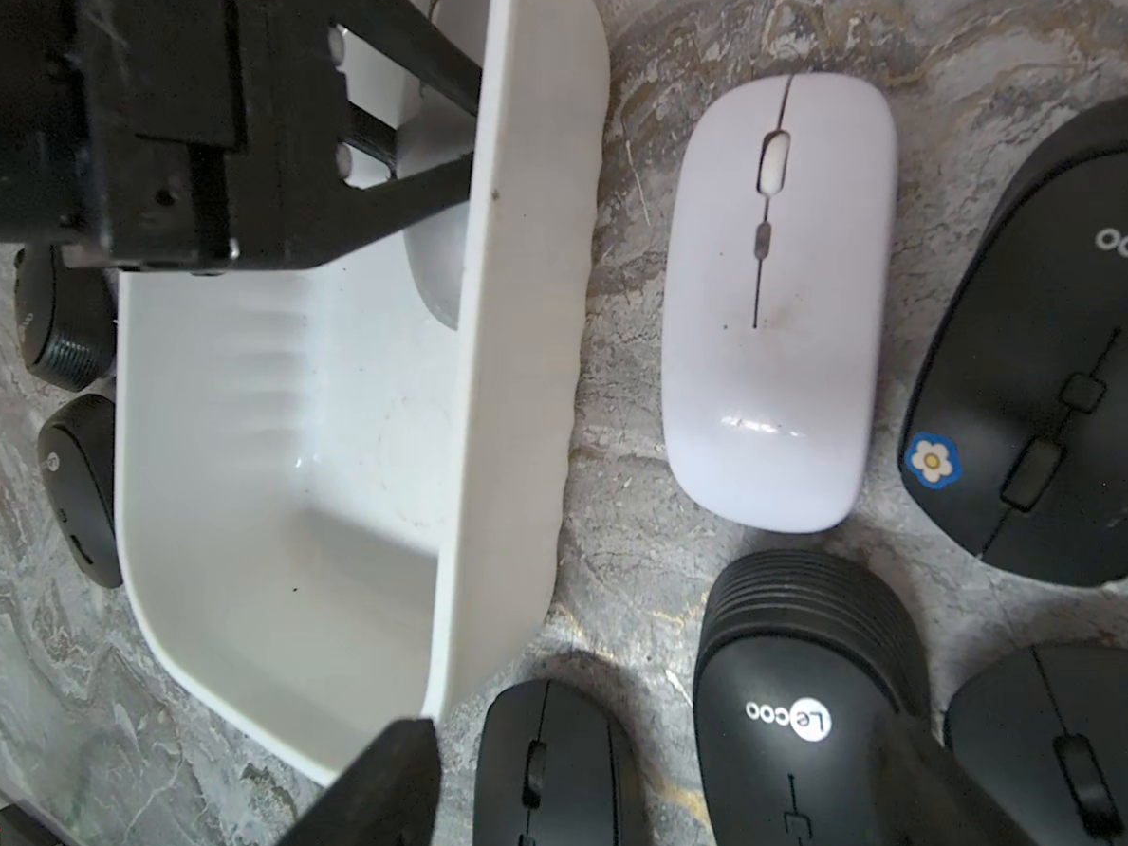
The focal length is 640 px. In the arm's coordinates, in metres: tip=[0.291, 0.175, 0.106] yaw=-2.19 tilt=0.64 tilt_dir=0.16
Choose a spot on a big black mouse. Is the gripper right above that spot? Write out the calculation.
Big black mouse: pixel (1115, 340)
Where the gripper would land: (793, 605)
Gap right in the picture ≈ 0.064 m
Gap up in the picture ≈ 0.059 m
Picture right, in the arm's axes = (cos(yaw), sin(yaw)) = (cos(-2.19), sin(-2.19)) = (-0.580, -0.814)
Picture up, in the arm's axes = (-sin(yaw), cos(yaw)) = (0.814, -0.580)
Move = gap right · picture right + gap up · picture up = 0.064 · (-0.580, -0.814) + 0.059 · (0.814, -0.580) = (0.011, -0.086) m
Target = tip + move = (0.291, 0.175) + (0.011, -0.086) = (0.302, 0.089) m
Distance to move = √(0.011² + (-0.086)²) = 0.087 m
Lined up (within 0.02 m)? 0.087 ≥ 0.02, so no
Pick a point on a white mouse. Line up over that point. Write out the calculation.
White mouse: pixel (778, 300)
Where the gripper would land: (793, 605)
Gap right in the picture ≈ -0.004 m
Gap up in the picture ≈ 0.070 m
Picture right, in the arm's axes = (cos(yaw), sin(yaw)) = (cos(-2.19), sin(-2.19)) = (-0.580, -0.814)
Picture up, in the arm's axes = (-sin(yaw), cos(yaw)) = (0.814, -0.580)
Move = gap right · picture right + gap up · picture up = -0.004 · (-0.580, -0.814) + 0.070 · (0.814, -0.580) = (0.059, -0.037) m
Target = tip + move = (0.291, 0.175) + (0.059, -0.037) = (0.350, 0.138) m
Distance to move = √(0.059² + (-0.037)²) = 0.070 m
Lined up already (within 0.02 m)? 0.070 ≥ 0.02, so no
